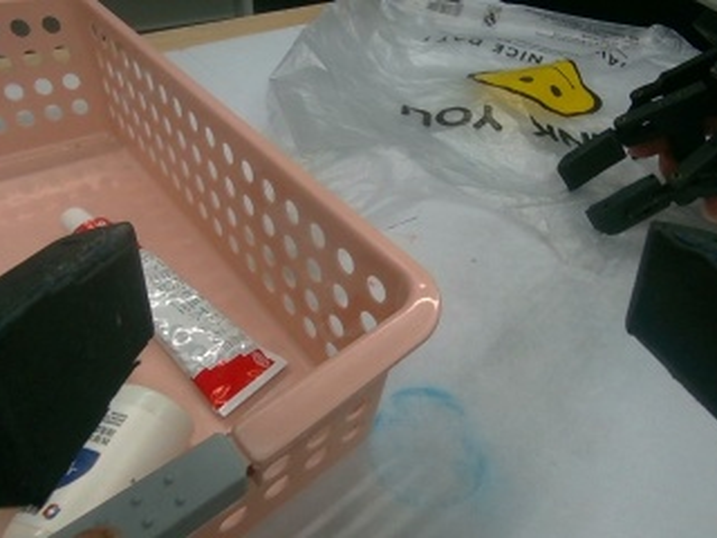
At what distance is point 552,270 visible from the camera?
0.26 meters

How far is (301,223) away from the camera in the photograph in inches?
6.60

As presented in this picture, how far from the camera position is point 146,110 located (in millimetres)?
250

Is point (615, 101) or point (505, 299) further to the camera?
point (615, 101)

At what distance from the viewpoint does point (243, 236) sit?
0.21 meters

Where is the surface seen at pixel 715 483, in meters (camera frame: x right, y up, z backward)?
(0.138, -0.082, -0.183)

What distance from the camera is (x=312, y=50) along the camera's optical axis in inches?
17.34

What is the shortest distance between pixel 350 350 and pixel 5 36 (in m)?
0.27

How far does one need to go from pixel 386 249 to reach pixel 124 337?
81 mm

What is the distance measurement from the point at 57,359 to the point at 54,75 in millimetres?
285

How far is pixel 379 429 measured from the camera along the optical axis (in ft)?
0.62

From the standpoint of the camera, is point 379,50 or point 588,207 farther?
point 379,50

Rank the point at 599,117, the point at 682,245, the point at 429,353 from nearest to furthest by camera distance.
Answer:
1. the point at 682,245
2. the point at 429,353
3. the point at 599,117

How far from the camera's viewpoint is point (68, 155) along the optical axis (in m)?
0.30

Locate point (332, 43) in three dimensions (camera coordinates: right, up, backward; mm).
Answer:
(-23, 207, -447)

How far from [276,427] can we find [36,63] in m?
0.28

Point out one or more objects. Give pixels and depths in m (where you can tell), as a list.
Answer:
- white bottle (117, 449): 0.144 m
- faint blue ring (429, 440)

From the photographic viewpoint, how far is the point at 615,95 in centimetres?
42.7
